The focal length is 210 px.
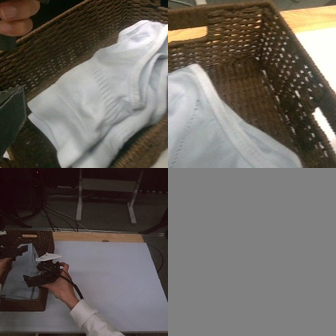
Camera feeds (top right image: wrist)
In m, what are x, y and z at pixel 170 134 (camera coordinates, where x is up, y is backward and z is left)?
(-0.055, -0.232, 0.089)

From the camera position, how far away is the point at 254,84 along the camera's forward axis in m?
0.335

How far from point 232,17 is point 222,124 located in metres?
0.140

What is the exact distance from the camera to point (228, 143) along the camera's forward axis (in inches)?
8.55

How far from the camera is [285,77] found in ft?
0.914

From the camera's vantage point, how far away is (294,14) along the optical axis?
0.507 metres

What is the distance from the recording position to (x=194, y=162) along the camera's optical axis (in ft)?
0.686

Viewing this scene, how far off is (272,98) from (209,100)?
116 millimetres

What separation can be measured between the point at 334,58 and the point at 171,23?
0.998 feet

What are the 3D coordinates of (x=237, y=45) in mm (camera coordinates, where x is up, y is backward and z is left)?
(60, -325, 23)

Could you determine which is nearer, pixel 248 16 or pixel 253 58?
pixel 248 16

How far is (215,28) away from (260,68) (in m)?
0.106

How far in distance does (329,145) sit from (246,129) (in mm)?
97

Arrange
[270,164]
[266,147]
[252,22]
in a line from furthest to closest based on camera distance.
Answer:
[252,22] → [266,147] → [270,164]

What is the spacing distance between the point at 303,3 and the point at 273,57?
4.955 ft

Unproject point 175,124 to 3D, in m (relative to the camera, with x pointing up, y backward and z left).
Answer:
(-0.046, -0.238, 0.087)

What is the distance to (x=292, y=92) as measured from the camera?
270mm

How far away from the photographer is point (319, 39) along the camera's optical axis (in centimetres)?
43.6

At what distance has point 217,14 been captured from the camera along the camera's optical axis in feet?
0.854

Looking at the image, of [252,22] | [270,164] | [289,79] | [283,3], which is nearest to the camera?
[270,164]

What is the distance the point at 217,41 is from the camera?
0.300 metres

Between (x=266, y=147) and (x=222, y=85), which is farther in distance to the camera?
(x=222, y=85)

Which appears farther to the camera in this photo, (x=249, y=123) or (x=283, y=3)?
(x=283, y=3)
